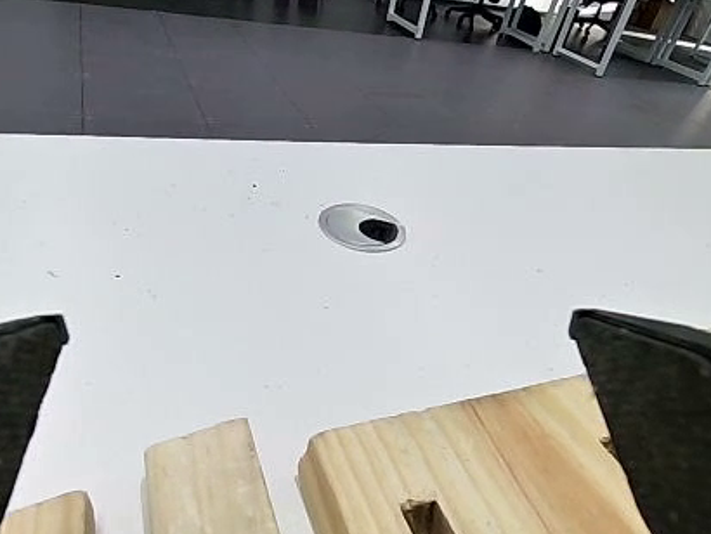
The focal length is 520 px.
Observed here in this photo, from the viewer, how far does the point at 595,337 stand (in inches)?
3.49

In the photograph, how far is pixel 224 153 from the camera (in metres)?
0.420

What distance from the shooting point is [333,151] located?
46.1cm

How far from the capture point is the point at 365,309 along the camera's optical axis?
0.288 metres

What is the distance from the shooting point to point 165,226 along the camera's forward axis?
0.322 m

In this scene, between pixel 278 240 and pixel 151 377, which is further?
pixel 278 240

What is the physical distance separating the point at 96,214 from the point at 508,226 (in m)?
0.286

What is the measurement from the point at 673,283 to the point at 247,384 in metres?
0.315

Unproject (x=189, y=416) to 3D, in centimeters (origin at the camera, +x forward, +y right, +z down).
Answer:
(20.7, -6.7, 6.1)

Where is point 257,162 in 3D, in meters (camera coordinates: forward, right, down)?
(0.419, -0.077, -0.081)

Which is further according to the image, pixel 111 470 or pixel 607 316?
pixel 111 470

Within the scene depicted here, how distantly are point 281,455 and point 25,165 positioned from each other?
0.277 metres

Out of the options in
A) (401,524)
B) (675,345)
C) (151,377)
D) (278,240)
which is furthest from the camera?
(278,240)

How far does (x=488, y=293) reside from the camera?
1.059ft

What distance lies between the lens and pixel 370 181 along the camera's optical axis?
425 millimetres

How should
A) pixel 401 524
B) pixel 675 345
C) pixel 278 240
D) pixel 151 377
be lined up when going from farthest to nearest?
pixel 278 240, pixel 151 377, pixel 401 524, pixel 675 345

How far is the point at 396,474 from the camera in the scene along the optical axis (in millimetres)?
169

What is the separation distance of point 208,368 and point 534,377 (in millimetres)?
162

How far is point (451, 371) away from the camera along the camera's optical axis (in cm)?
25.9

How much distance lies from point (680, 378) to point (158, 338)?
8.72 inches

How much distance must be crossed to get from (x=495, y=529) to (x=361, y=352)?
11.6 cm

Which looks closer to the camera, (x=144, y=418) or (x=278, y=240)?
(x=144, y=418)

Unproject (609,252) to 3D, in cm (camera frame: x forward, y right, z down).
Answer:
(39.9, 19.1, -1.1)
